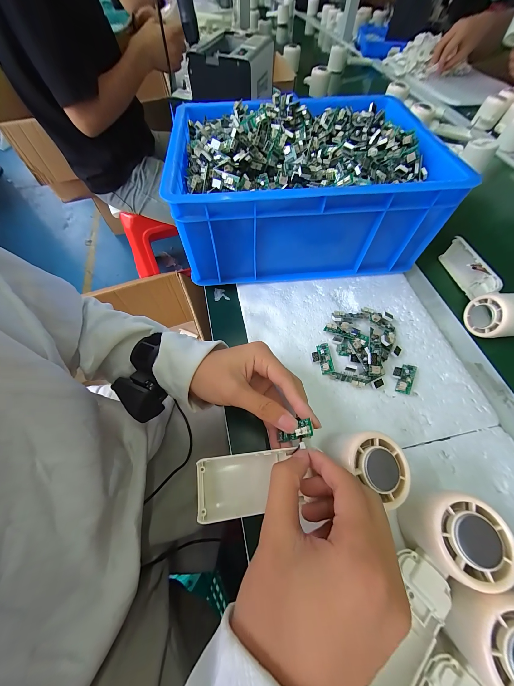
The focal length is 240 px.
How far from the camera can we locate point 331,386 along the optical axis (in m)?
0.272

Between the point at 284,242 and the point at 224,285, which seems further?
the point at 224,285

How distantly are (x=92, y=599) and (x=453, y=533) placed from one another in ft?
1.019

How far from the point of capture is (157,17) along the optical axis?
53.0cm

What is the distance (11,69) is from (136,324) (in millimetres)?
766

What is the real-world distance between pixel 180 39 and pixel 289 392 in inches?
34.04

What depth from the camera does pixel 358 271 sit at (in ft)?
1.138

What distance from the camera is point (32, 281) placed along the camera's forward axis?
8.44 inches

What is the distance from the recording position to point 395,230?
12.04 inches

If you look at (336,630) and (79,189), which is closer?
(336,630)

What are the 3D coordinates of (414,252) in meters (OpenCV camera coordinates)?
(0.219, -0.126, 0.327)

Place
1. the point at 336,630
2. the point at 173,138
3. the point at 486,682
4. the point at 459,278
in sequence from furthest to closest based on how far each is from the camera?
the point at 459,278, the point at 173,138, the point at 486,682, the point at 336,630

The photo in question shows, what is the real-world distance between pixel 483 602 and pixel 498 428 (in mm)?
165

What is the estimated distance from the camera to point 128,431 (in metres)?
0.322

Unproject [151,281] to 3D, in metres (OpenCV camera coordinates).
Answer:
(-0.409, -0.236, 0.909)

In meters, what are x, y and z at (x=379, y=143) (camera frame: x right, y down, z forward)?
(0.150, -0.244, 0.287)

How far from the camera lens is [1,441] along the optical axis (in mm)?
168

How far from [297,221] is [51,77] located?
27.69 inches

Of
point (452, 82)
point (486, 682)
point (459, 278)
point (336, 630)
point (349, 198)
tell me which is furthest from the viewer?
point (452, 82)

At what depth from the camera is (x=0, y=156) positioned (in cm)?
169.4

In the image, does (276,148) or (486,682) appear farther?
(276,148)

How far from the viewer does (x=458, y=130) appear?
0.575 m

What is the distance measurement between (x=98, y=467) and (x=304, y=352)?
24.5 cm
